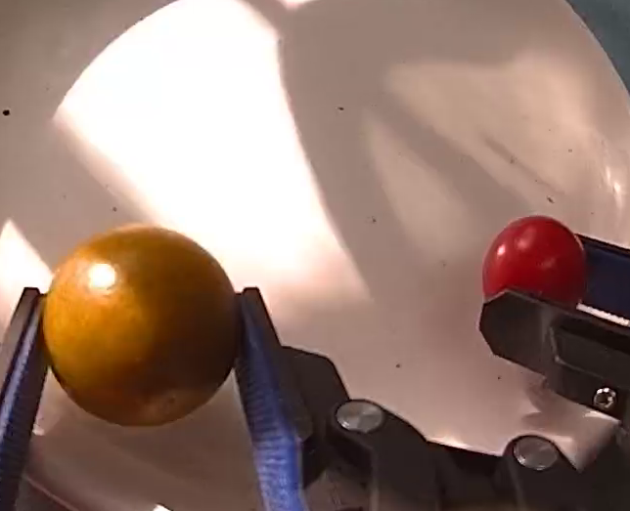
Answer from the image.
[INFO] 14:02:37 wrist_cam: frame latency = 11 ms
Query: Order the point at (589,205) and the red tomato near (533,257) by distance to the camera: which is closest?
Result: The red tomato near (533,257).
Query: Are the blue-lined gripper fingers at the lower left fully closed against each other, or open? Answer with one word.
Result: Open
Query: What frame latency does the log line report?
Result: The log line reports a frame latency of 11 ms.
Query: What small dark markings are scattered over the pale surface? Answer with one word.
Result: Specks
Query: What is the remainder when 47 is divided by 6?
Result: The remainder is 5
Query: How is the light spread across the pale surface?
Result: Unevenly, with bright patches and shadows
